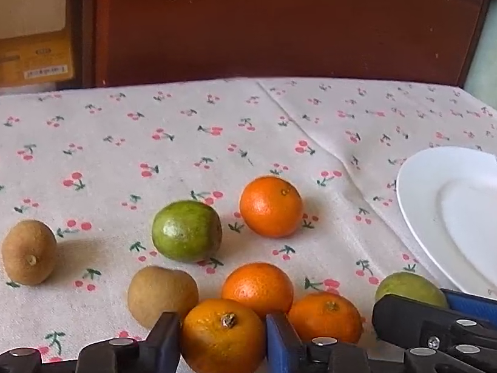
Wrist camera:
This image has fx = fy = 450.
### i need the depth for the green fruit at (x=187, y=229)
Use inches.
I'd say 8.0 in.

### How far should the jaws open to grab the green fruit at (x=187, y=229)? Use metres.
I'd put it at 0.032 m.

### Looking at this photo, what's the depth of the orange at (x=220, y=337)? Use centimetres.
It's about 13.7 cm away.

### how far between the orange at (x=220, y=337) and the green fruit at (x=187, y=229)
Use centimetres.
That's roughly 7.4 cm.

